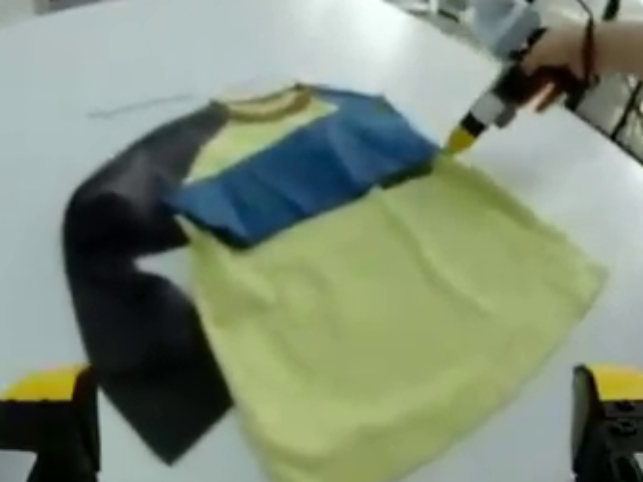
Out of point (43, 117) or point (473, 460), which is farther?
point (43, 117)

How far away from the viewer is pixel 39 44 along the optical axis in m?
0.568

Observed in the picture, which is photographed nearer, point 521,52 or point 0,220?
point 0,220

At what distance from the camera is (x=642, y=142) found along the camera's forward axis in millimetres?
2214

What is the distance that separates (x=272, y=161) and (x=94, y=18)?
64.3 centimetres

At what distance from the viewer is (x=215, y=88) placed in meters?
0.490

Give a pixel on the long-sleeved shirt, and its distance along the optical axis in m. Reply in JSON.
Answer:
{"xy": [337, 276], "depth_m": 0.309}

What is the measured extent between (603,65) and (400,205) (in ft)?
0.807

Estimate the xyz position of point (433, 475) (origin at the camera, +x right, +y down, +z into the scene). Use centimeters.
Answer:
(6.6, 14.5, 21.3)

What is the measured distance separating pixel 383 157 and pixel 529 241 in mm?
174

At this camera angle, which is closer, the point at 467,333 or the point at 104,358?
the point at 104,358

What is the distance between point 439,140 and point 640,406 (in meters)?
0.429

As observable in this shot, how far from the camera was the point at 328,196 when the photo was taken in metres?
0.364

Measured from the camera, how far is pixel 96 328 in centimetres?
25.0

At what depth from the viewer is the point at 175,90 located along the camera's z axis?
1.570 feet

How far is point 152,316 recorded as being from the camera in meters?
0.263

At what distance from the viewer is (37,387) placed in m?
0.088

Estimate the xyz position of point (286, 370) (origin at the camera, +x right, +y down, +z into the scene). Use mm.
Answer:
(-23, 83, 253)
